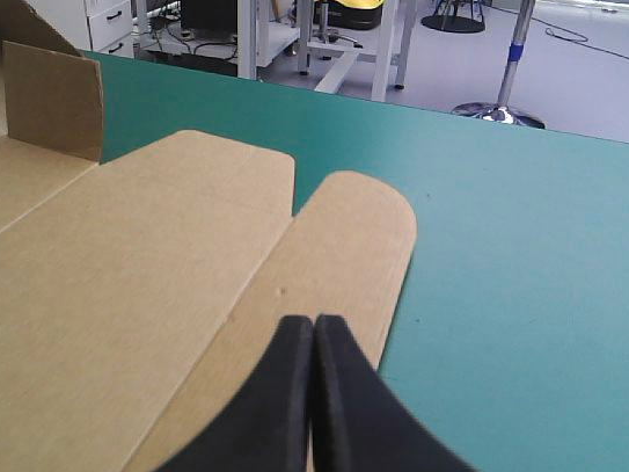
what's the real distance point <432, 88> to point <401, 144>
around 261.7 cm

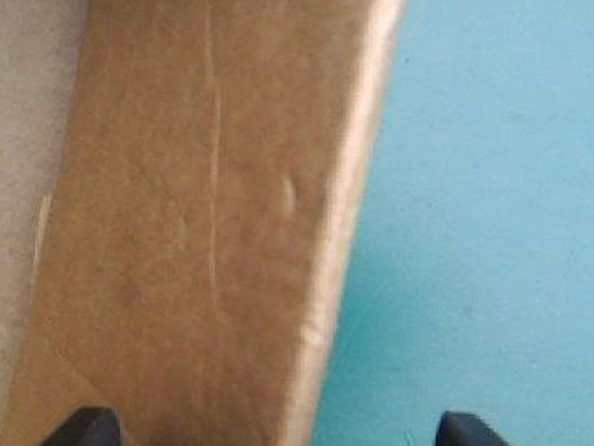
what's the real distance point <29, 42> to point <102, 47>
around 2.5 cm

